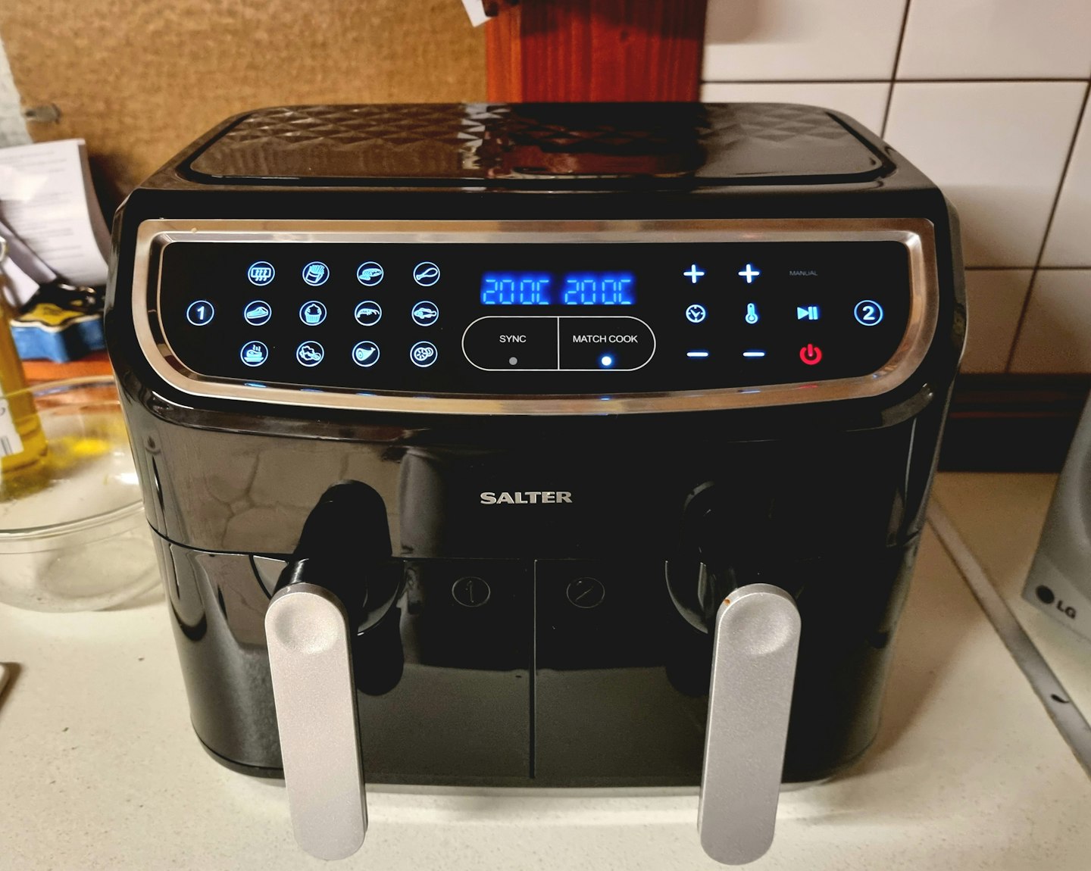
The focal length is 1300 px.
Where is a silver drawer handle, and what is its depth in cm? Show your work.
Location: (748, 722)
Edges: (732, 863), (763, 583)
Size in pixels = √((763 - 732)² + (863 - 583)²) = 282 px
Real size ≈ 11.7 cm
Depth = focal length × real size / size in pixels = 1300 × 11.7 / 282 = 53.9 cm
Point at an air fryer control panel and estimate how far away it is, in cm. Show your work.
Location: (530, 315)
Edges: (159, 315), (907, 315)
Size in pixels = 907 - 159 = 748 px
Real size ≈ 31.4 cm
Depth = focal length × real size / size in pixels = 1300 × 31.4 / 748 = 54.6 cm
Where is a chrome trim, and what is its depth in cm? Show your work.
Location: (547, 235)
Edges: (132, 305), (934, 305)
Size in pixels = 934 - 132 = 802 px
Real size ≈ 33.6 cm
Depth = focal length × real size / size in pixels = 1300 × 33.6 / 802 = 54.5 cm
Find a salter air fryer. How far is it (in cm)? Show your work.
Location: (539, 444)
Edges: (133, 444), (939, 437)
Size in pixels = √((939 - 133)² + (444 - 437)²) = 806 px
Real size ≈ 34.3 cm
Depth = focal length × real size / size in pixels = 1300 × 34.3 / 806 = 55.3 cm
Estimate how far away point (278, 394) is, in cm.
54.4
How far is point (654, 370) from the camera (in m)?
0.545
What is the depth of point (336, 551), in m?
0.551
